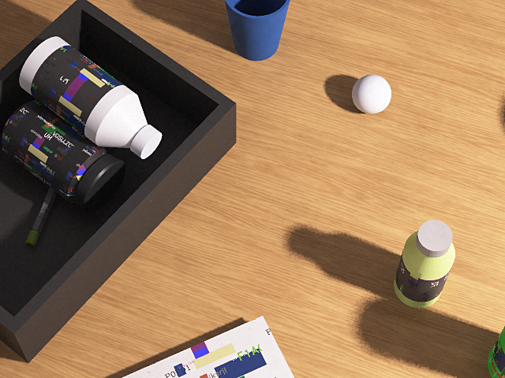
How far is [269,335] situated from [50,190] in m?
0.260

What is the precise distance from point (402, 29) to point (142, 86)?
283mm

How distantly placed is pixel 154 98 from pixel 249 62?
0.109 metres

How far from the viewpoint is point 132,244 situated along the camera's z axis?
1.089 m

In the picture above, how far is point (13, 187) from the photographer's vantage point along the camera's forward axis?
113.0 cm

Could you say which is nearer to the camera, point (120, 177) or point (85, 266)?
point (85, 266)

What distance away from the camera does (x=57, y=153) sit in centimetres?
107.7

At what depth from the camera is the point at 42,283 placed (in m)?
1.082

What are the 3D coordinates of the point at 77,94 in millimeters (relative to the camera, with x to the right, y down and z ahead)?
(-161, -88, 1059)

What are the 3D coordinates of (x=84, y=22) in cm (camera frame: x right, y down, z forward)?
(-17.0, -16.9, 116.2)

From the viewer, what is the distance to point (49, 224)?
111.1 centimetres

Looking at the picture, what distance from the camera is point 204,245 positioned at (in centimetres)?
110.6

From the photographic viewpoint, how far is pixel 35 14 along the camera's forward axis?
1.231 m

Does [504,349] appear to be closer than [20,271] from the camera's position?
Yes

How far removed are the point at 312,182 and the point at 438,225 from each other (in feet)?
0.592

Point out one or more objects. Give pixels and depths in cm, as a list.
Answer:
- bottle [424,264]: 100.4 cm
- ball [371,94]: 114.5 cm

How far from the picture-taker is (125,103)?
3.475 feet

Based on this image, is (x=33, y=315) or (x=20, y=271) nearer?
(x=33, y=315)
